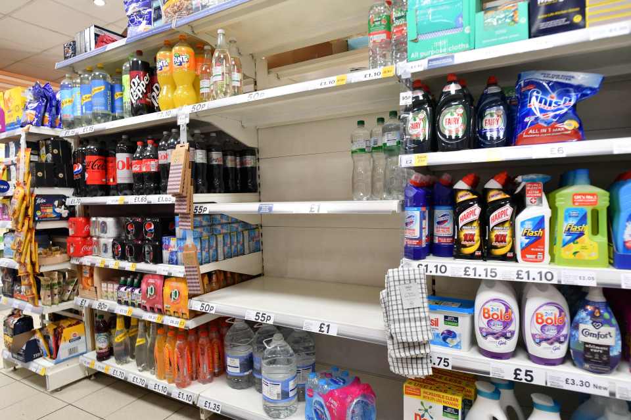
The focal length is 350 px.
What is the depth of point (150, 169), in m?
2.33
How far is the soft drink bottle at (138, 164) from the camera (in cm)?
240.4
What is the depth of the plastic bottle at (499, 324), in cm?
133.5
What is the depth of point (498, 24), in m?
1.27
